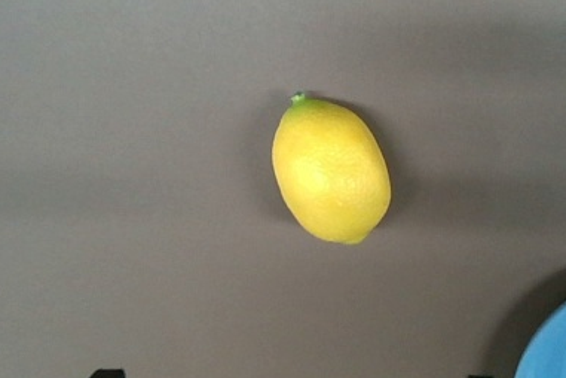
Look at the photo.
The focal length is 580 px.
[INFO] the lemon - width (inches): 2.8
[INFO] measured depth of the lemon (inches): 12.4
